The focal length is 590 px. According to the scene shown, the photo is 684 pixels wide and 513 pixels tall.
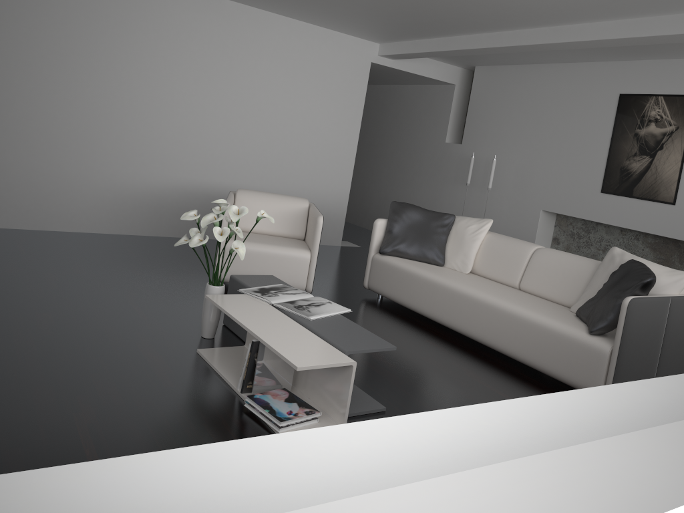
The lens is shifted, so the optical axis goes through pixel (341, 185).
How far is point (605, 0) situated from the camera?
13.4 feet

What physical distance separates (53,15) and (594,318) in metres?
4.96

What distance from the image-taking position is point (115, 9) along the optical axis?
5476mm

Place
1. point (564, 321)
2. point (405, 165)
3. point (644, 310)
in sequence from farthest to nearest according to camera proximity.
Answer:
point (405, 165) > point (564, 321) > point (644, 310)

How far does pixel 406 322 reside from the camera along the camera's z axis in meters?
4.36

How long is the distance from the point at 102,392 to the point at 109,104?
3.66 meters

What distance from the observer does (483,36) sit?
567cm

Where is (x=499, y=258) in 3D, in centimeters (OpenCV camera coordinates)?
(123, 56, 458)

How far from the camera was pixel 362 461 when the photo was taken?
64 cm

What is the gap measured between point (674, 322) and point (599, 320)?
0.51 metres

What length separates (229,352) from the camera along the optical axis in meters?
3.16

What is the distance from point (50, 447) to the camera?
206 cm

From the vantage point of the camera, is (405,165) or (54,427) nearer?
(54,427)

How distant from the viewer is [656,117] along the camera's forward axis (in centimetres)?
553

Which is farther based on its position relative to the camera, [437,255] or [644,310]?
[437,255]

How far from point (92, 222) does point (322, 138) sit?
2652 mm

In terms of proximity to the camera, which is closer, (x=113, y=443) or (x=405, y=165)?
(x=113, y=443)

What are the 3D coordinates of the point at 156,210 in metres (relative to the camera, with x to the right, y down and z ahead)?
(-1.87, 0.25, 5.95)

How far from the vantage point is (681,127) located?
533cm

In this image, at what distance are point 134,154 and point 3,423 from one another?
12.7 ft

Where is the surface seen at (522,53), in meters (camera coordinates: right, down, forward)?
(1.94, -1.42, 6.33)

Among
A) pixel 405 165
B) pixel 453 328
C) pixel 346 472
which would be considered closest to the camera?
pixel 346 472

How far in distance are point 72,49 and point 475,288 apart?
409cm
